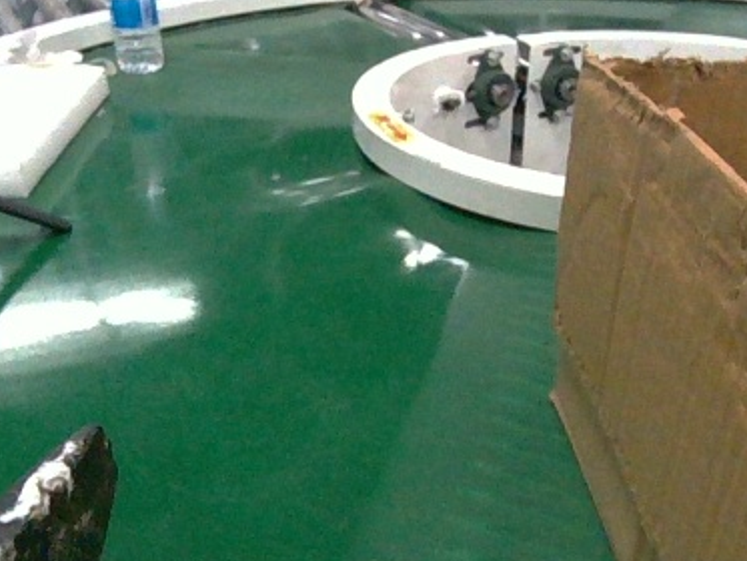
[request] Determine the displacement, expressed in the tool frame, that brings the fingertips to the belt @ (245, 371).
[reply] 9.6 centimeters left / 24.3 centimeters down / 33.2 centimeters forward
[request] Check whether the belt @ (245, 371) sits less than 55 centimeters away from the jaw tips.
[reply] yes
